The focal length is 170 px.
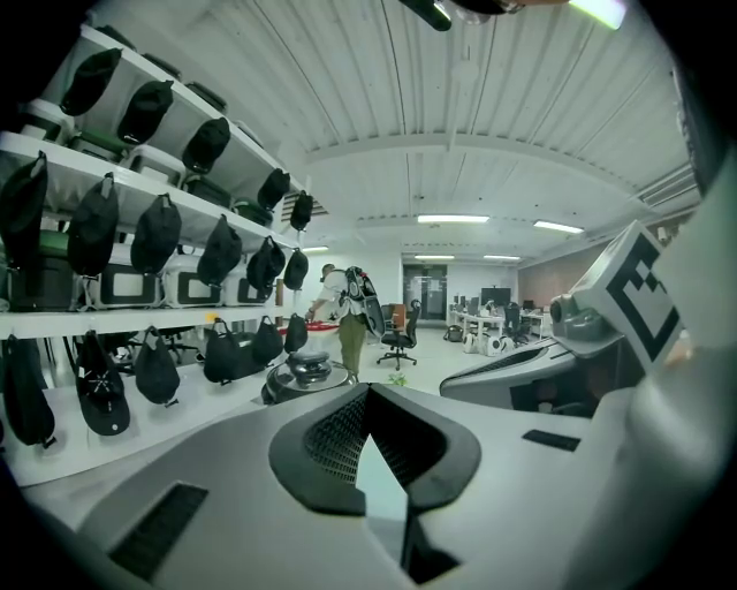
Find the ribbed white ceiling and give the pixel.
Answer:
[379, 92]

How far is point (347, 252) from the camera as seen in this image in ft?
16.240

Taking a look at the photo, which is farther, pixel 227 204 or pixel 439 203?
pixel 439 203

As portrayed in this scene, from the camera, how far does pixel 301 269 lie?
3.365 feet

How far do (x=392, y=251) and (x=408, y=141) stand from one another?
3355 millimetres

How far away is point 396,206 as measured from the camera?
317.1 cm

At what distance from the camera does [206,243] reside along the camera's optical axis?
503mm

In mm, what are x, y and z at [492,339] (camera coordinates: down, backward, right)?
(861, -3084, 2587)

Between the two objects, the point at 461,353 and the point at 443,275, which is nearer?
the point at 461,353

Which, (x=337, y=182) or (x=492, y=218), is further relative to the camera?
(x=492, y=218)

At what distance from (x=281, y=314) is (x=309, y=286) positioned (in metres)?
4.040

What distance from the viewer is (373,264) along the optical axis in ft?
16.015

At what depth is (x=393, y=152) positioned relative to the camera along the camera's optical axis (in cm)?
163.2

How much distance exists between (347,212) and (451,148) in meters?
2.447

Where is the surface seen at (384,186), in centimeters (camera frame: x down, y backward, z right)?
(-179.8, -252.8, 28.8)

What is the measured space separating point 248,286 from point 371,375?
2113 millimetres

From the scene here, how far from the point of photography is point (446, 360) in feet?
9.901

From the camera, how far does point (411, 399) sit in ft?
0.259
